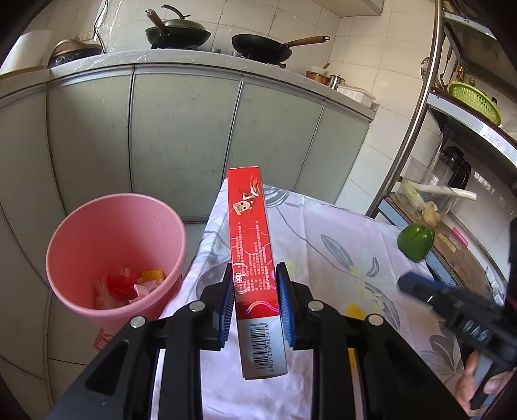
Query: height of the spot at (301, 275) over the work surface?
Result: ~0.0 centimetres
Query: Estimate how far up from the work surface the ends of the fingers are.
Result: ~10.1 centimetres
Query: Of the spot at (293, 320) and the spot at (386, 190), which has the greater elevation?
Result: the spot at (293, 320)
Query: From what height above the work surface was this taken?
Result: ~20.6 centimetres
